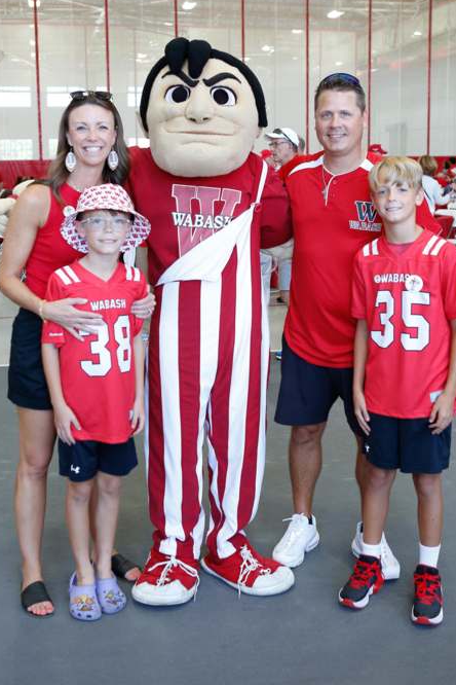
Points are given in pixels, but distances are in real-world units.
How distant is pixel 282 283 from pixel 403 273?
567 centimetres

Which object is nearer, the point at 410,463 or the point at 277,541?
the point at 410,463

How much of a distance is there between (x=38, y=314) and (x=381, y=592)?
1390 mm

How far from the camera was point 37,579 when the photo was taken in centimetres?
258

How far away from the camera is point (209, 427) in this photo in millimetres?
2621

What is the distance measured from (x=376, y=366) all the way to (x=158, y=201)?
832mm

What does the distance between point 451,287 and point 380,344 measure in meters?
0.26

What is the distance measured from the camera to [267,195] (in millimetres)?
2609

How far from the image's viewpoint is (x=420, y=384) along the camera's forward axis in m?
2.38

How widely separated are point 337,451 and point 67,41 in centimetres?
1562

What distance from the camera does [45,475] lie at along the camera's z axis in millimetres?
2589

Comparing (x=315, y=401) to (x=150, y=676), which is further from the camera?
(x=315, y=401)

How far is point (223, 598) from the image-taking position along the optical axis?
2.61 meters

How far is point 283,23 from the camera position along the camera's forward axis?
58.9 ft

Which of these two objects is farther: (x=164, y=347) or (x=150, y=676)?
(x=164, y=347)

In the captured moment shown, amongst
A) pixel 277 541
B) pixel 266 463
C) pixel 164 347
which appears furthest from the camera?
pixel 266 463

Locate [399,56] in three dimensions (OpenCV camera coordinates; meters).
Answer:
(3.91, -6.54, 18.67)

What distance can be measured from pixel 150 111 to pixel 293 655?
1.69 meters

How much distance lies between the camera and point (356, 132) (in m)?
2.59

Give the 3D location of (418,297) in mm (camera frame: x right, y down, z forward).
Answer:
(553, -130, 2366)

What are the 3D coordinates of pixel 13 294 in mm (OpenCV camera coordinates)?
(-622, -139, 2370)

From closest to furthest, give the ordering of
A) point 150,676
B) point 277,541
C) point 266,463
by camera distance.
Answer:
1. point 150,676
2. point 277,541
3. point 266,463

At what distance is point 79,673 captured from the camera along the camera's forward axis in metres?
2.17
